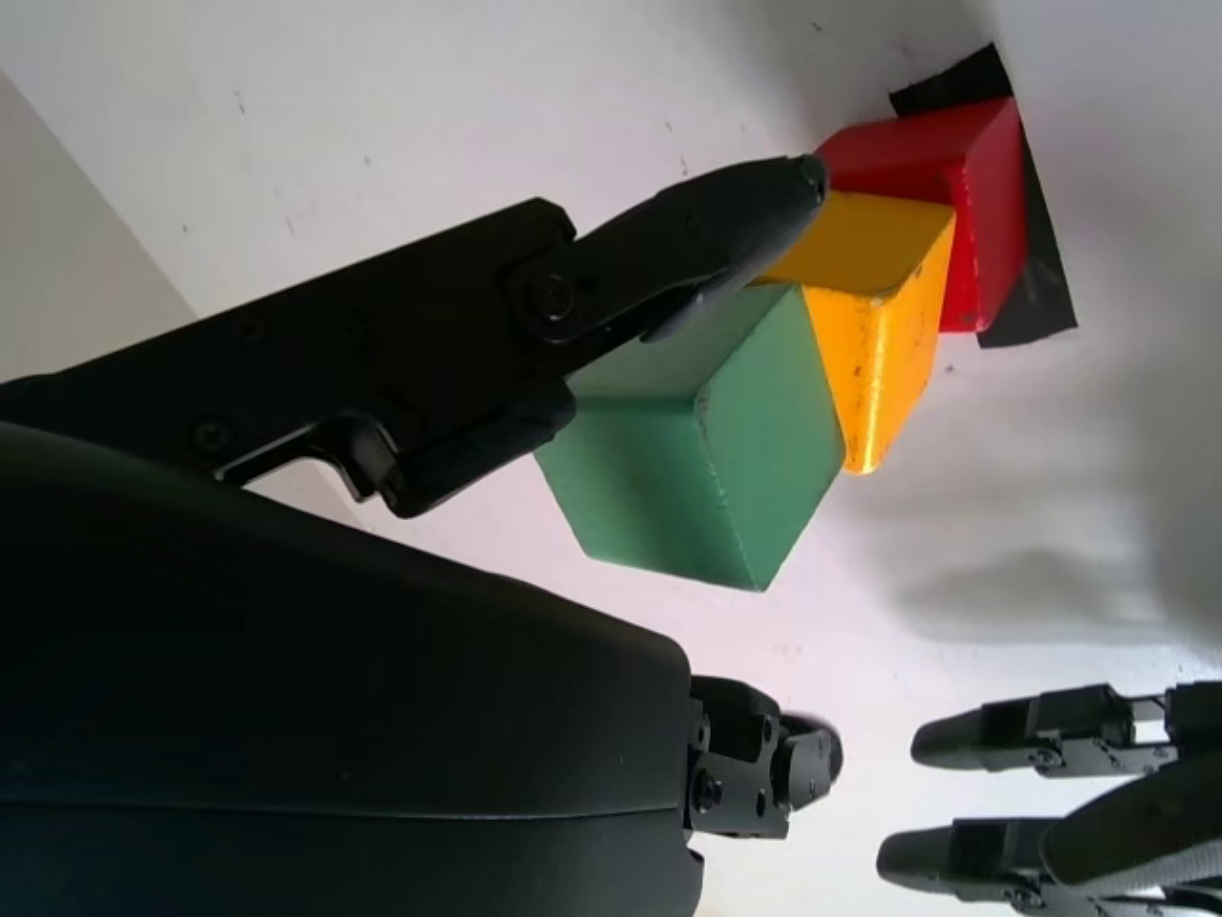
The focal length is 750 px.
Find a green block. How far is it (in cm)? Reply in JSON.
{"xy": [697, 459], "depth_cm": 13.5}
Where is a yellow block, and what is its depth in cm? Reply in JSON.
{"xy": [871, 262], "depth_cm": 16.1}
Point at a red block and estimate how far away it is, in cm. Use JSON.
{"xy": [957, 157], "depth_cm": 17.2}
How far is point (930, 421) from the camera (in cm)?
27.3
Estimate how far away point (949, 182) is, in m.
0.175
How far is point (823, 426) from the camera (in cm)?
16.8
